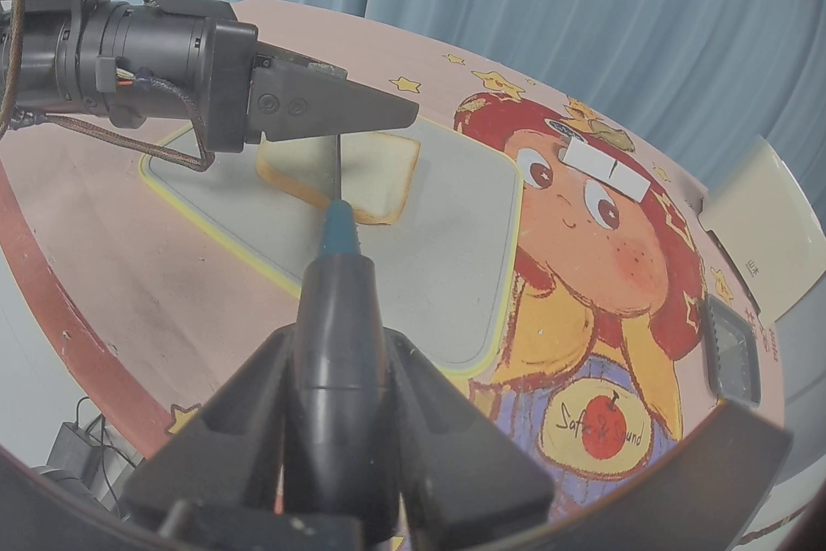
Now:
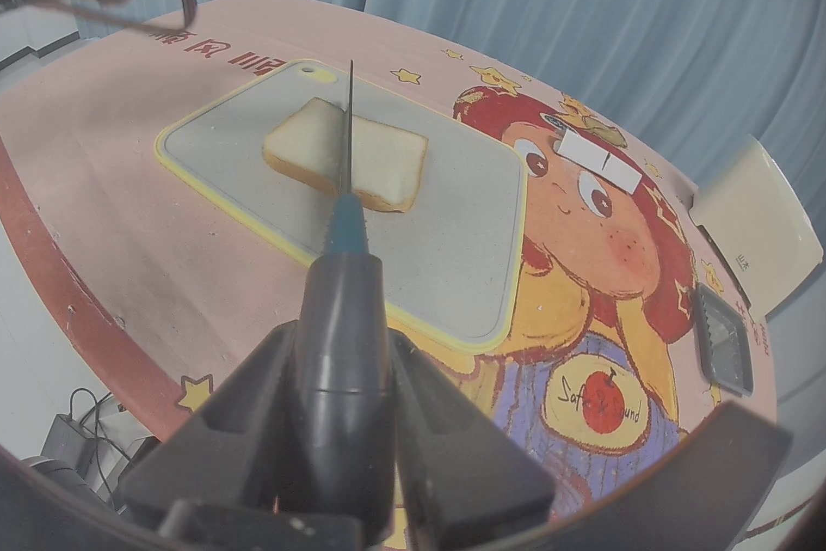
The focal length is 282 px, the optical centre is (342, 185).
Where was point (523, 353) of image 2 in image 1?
[521, 380]
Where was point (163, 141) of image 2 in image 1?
[147, 161]
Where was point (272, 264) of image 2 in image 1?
[261, 292]
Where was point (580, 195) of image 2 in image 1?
[586, 207]
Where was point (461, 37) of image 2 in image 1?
[463, 40]
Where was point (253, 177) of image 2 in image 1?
[243, 200]
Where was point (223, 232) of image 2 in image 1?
[212, 258]
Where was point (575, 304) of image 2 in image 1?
[579, 325]
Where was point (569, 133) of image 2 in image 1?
[575, 140]
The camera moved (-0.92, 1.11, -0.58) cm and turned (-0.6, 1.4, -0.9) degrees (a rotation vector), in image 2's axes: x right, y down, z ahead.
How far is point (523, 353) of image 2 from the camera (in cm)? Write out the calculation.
In image 1: (521, 380)
Lens distortion: too large to triangulate
Estimated depth ≈ 12.3 cm
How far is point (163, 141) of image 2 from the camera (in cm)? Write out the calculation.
In image 1: (147, 161)
Lens distortion: too large to triangulate
Estimated depth ≈ 18.5 cm
